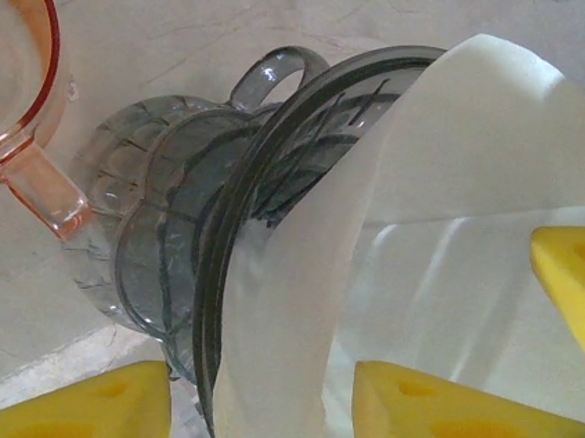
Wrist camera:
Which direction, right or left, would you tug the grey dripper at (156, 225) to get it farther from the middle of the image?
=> left
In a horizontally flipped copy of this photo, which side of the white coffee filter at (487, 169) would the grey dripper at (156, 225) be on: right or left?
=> right
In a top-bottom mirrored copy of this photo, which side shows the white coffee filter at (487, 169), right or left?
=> right
